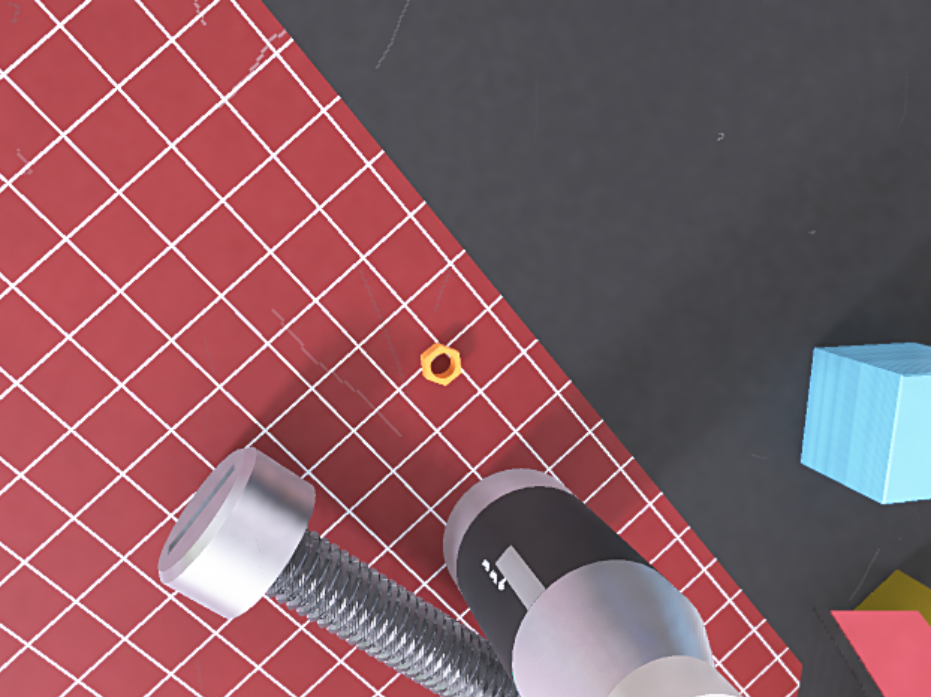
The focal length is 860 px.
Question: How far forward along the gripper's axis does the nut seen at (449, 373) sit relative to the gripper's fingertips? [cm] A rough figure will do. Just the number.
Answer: 13

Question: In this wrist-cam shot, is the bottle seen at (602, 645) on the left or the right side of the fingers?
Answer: right

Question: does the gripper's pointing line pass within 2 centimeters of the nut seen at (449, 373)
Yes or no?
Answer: yes

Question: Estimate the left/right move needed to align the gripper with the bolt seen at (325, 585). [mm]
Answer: left: 25

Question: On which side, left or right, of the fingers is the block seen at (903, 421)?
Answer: right

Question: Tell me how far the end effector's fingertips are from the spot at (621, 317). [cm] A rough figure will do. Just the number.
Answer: 16

